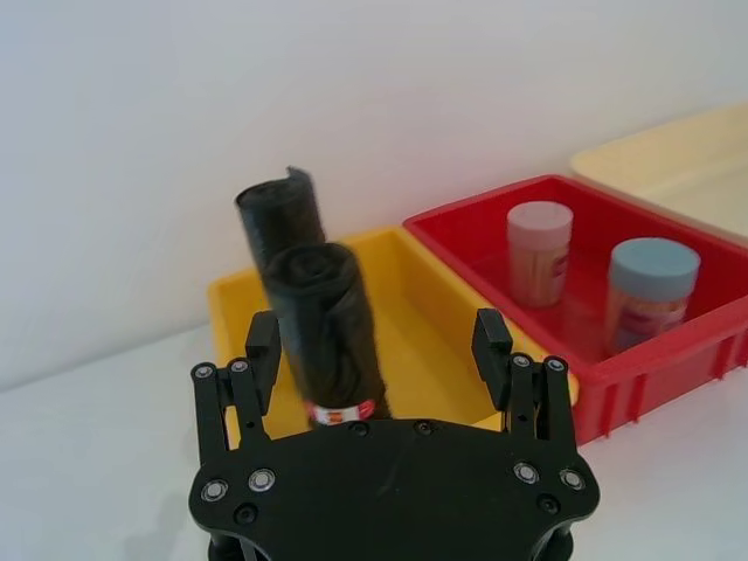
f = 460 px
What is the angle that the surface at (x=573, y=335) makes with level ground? roughly 1 deg
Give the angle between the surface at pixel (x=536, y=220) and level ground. roughly 6 deg
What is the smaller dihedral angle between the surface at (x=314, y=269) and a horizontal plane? roughly 1 deg
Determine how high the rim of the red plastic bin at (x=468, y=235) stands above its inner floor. roughly 6.9 centimetres
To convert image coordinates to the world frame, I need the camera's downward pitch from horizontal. roughly 32 deg
